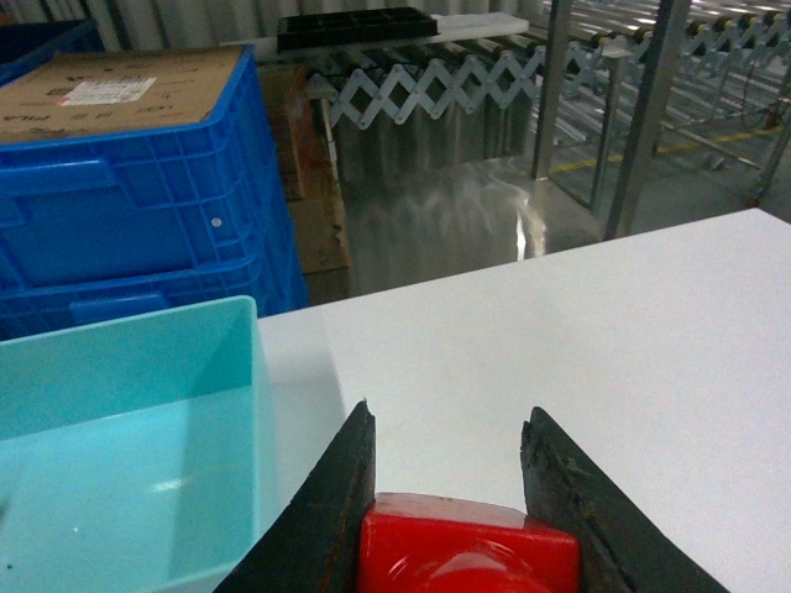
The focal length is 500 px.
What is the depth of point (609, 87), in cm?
155.5
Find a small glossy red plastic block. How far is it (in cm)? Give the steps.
Location: (424, 544)
Edge pixels: (361, 543), (577, 543)
Apparent size = 577 − 361 = 216 px
True size ≈ 3.3 cm
Depth = focal length × true size / apparent size = 500 × 3.3 / 216 = 7.6 cm
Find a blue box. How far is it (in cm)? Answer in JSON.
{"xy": [141, 203], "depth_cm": 51.1}
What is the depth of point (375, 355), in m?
0.517
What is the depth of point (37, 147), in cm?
46.0
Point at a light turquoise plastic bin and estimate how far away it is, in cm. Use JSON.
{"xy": [139, 487], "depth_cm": 40.3}
